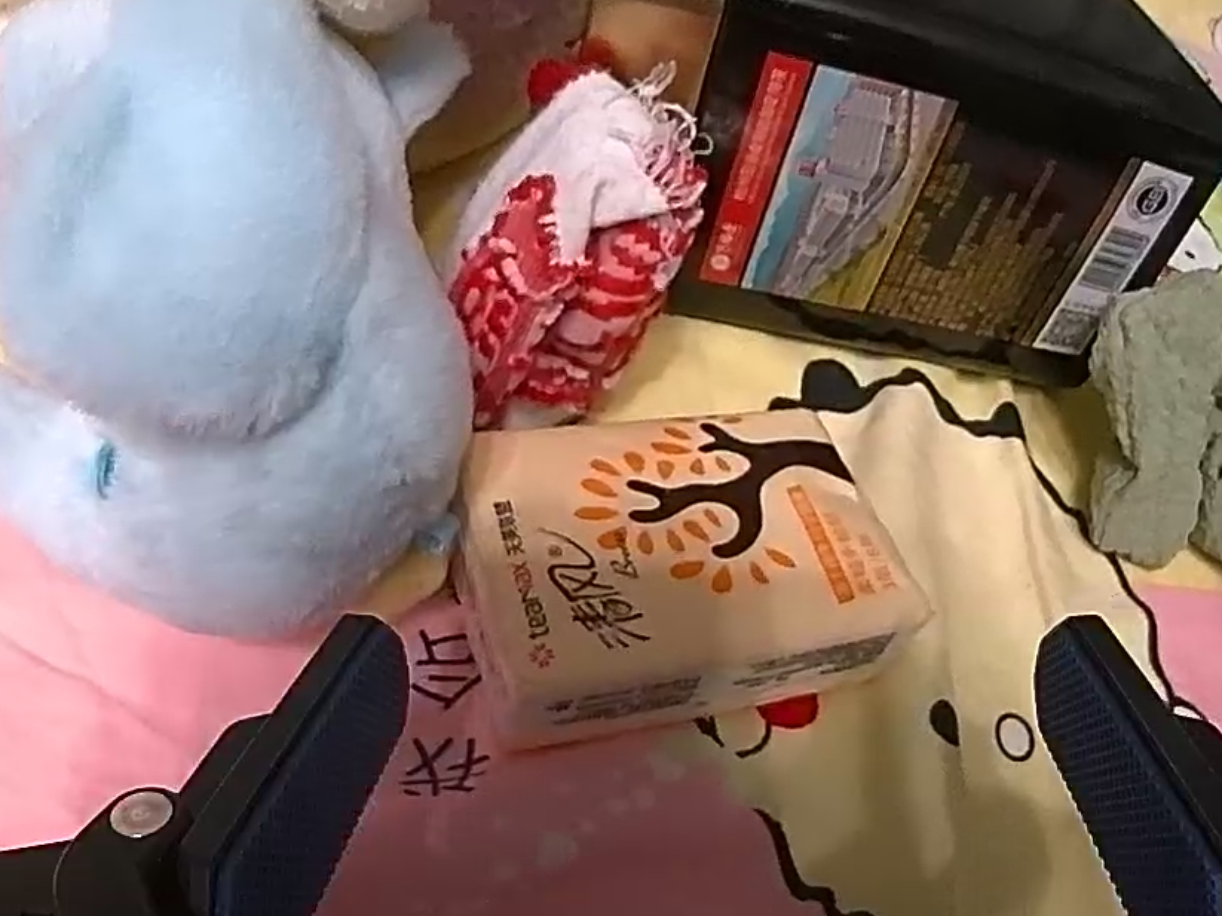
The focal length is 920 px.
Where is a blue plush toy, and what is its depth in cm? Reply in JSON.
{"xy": [201, 282], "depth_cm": 8.9}
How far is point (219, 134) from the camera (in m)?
0.094
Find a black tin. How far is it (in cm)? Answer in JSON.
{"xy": [928, 119], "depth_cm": 17.7}
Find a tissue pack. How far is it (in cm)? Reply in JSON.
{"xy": [691, 579], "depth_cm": 13.8}
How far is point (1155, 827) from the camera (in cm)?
7.4
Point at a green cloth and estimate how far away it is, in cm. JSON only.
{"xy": [1210, 431], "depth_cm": 20.8}
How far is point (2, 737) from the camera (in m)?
0.105
